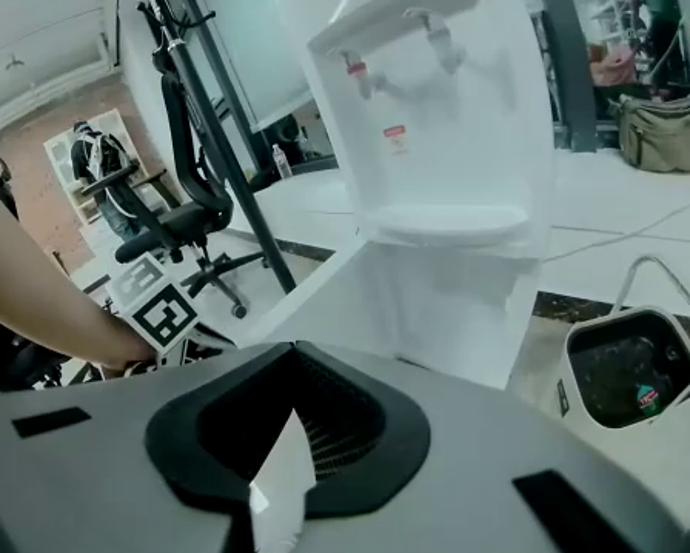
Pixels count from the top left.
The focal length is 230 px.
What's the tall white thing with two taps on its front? A water dispenser
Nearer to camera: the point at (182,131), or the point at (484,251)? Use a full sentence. Between the point at (182,131) and the point at (484,251), the one closer to the camera is the point at (484,251).
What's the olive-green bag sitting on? The olive-green bag is on the white floor or ledge at the right.
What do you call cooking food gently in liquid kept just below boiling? Simmering
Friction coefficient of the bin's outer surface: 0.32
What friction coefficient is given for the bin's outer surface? 0.32
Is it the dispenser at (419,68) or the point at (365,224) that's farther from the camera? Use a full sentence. Of the dispenser at (419,68) and the point at (365,224), the more distant from the viewpoint is the point at (365,224).
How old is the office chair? Can't tell the chair's age from the photo.
